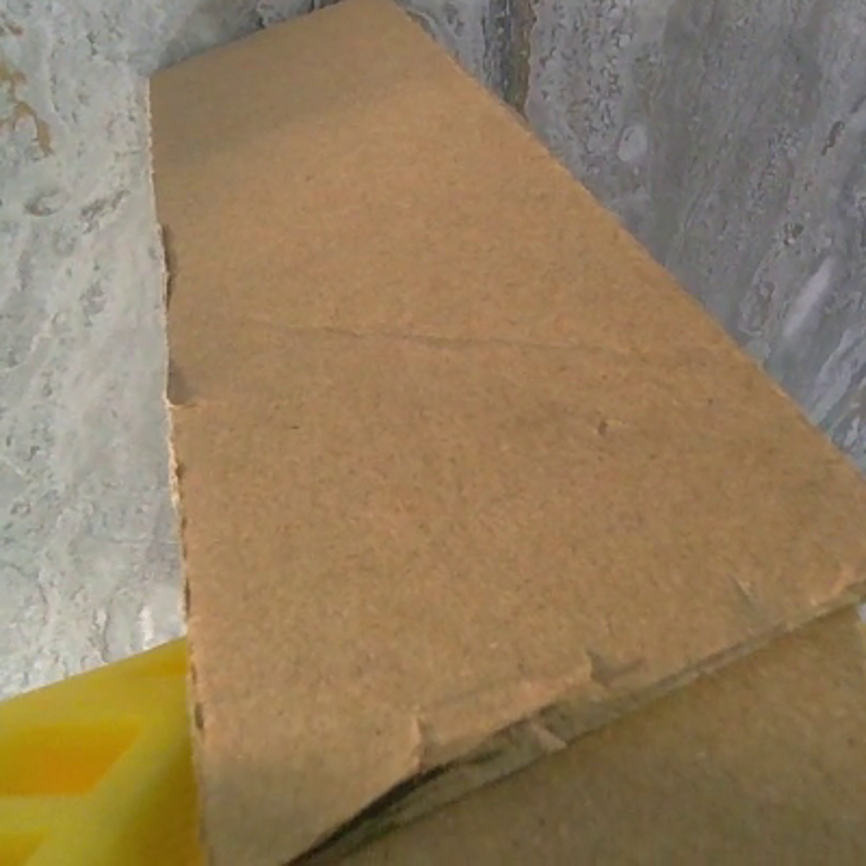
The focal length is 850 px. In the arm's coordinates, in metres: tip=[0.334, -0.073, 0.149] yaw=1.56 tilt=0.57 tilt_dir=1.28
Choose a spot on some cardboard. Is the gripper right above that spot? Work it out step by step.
Cardboard: pixel (499, 499)
Going straight down, the gripper lands at: (217, 215)
Error right in the image ~ -0.005 m (as if seen from straight overhead; perspective puts the point's pixel right of the landing spot)
Error up in the image ~ 0.028 m (as if seen from straight overhead; perspective puts the point's pixel below the landing spot)
Image right, in the arm's axes = (cos(yaw), sin(yaw)) = (cos(1.56), sin(1.56)) = (0.011, 1.000)
Image up, in the arm's axes = (-sin(yaw), cos(yaw)) = (-1.000, 0.011)
Move = error right * image right + error up * image up = -0.005 * (0.011, 1.000) + 0.028 * (-1.000, 0.011) = (-0.028, -0.005) m
New position = tip + move = (0.334, -0.073) + (-0.028, -0.005) = (0.306, -0.078) m
Length of the move = sqrt((-0.028)**2 + (-0.005)**2) = 0.028 m
Lined up (within 0.02 m)? 0.028 >= 0.02, so no
